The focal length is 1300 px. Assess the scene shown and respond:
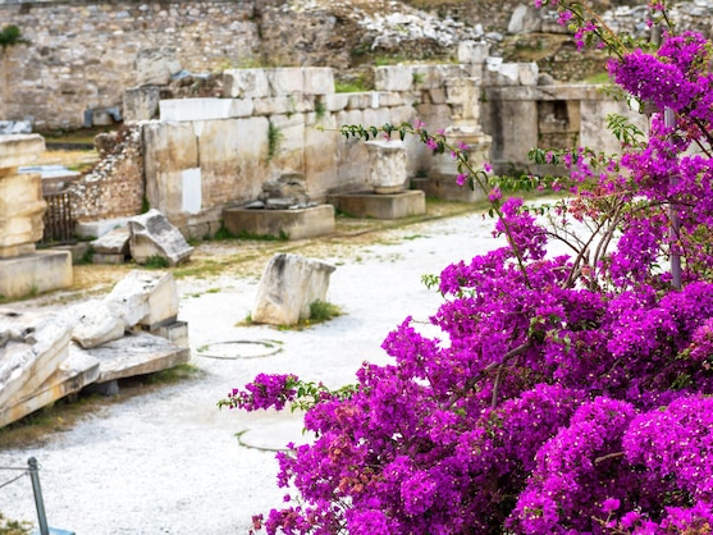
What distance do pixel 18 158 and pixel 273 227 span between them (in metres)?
4.35

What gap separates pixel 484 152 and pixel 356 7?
197 inches

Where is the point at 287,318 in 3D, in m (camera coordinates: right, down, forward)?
(-0.58, 0.42, 10.94)

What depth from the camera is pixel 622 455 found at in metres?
3.71

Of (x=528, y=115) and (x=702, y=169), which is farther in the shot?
(x=528, y=115)

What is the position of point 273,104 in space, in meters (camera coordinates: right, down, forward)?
(-1.11, -2.17, 17.32)

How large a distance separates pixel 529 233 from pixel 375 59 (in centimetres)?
1792

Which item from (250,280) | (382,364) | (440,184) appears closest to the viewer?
(382,364)

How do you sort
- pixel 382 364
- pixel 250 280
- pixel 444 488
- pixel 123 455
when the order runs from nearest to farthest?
1. pixel 444 488
2. pixel 123 455
3. pixel 382 364
4. pixel 250 280

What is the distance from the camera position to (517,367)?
427cm

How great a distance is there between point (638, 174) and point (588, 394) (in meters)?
0.82

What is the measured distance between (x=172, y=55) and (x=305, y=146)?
2209 millimetres

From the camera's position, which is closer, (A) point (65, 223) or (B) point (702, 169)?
(B) point (702, 169)

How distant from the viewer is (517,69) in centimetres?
2163

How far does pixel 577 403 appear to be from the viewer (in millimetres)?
3938

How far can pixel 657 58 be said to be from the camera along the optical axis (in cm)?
435

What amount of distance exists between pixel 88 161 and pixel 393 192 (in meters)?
4.25

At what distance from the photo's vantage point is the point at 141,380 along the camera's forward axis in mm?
9102

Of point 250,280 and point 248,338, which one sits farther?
point 250,280

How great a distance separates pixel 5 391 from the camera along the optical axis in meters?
7.73

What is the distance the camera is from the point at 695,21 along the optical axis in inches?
947

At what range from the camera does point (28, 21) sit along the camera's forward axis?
2466 cm

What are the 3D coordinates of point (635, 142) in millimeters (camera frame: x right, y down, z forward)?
(1098, -491, 5119)
